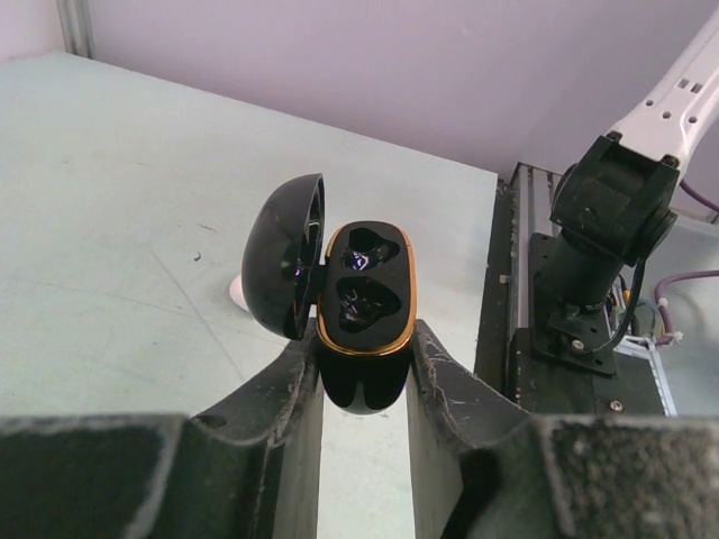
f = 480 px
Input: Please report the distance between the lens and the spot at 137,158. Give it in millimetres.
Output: 545
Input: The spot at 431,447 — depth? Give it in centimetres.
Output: 7.4
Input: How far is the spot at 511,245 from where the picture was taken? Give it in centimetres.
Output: 56.2
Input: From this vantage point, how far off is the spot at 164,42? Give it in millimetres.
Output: 759
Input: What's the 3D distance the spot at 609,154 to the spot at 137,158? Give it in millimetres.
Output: 477
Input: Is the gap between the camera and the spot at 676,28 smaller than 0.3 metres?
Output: Nope.
